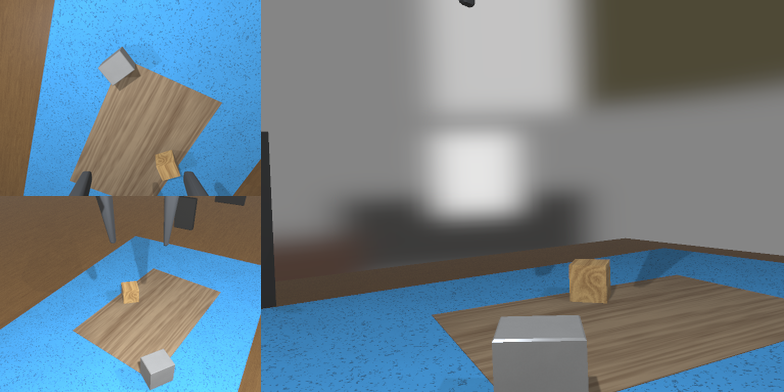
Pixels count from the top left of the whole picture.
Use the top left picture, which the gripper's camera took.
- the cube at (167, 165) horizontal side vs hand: right
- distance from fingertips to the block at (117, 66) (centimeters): 23
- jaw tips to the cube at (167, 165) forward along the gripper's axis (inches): 9
